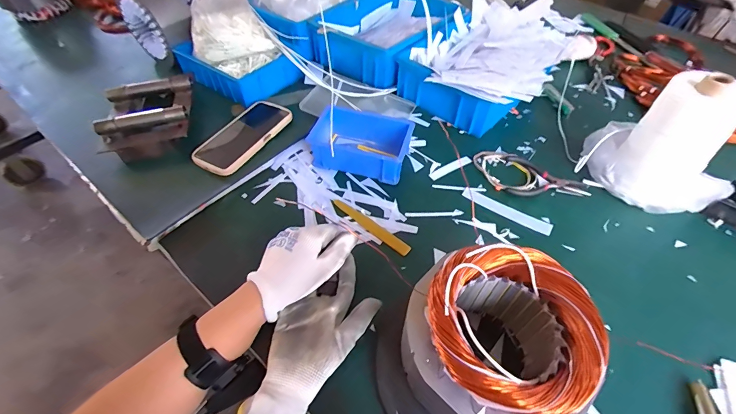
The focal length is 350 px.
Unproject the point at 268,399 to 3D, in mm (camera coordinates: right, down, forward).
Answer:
(-94, 181, 334)

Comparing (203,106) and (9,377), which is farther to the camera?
(9,377)

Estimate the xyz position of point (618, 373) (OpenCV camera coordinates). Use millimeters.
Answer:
(266, 177, 376)

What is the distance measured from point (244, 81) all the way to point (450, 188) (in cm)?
39.3

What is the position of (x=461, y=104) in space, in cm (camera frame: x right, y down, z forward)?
(15.6, -17.0, 58.9)

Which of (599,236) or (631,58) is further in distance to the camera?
(631,58)

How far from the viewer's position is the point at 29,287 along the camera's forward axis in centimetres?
141.9

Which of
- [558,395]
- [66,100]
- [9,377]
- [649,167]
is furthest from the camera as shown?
[9,377]

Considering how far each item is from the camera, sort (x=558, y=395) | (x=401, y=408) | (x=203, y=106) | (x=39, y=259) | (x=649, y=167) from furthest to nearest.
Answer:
(x=39, y=259), (x=203, y=106), (x=649, y=167), (x=401, y=408), (x=558, y=395)

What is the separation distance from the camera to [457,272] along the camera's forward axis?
0.279m

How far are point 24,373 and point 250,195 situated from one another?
129.0 cm

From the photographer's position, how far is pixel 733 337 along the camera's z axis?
39.5cm

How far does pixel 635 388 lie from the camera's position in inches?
14.35

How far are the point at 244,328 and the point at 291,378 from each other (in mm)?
76

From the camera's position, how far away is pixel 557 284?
0.286m

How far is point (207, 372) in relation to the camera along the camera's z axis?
1.177 feet

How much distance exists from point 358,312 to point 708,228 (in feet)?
1.655

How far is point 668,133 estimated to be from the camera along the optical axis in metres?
0.454

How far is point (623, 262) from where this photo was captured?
1.515 feet

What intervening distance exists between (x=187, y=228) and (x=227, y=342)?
0.201 m

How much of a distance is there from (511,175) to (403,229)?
20.2 centimetres

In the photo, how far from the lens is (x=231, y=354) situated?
37.5cm

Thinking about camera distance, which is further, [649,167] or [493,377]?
[649,167]
